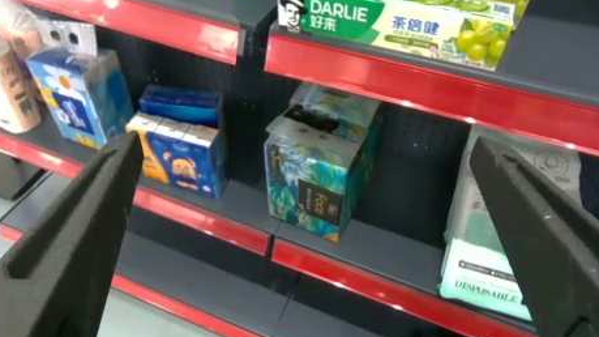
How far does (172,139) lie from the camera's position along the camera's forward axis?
2.098 ft

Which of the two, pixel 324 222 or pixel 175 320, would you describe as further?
pixel 175 320

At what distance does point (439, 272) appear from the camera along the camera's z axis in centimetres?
66.1

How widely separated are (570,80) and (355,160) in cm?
26.8

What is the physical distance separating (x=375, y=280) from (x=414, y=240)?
10.3 cm

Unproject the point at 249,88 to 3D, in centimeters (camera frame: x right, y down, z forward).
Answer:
(-9.6, -15.1, 81.6)

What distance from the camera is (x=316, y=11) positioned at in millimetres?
405

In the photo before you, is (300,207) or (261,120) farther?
(261,120)

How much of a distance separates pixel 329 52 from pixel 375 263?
366mm

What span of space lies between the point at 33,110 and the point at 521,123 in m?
0.81

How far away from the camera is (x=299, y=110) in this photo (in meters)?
0.62

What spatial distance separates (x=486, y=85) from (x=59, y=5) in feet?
1.54

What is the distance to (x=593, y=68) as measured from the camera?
0.40 meters

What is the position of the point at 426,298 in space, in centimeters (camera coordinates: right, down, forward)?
(18.2, 18.9, 63.1)

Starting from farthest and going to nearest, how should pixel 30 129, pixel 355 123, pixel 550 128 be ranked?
1. pixel 30 129
2. pixel 355 123
3. pixel 550 128

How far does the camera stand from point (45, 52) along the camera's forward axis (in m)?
0.68

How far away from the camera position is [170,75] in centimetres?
86.0

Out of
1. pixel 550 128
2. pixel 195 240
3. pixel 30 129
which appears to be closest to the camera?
pixel 550 128

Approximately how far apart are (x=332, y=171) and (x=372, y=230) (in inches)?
7.09

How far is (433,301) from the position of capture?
62.9cm

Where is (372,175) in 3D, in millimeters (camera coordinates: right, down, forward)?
(130, 14, 786)

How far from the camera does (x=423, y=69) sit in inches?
15.63

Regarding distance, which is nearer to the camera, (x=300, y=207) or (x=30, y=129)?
(x=300, y=207)
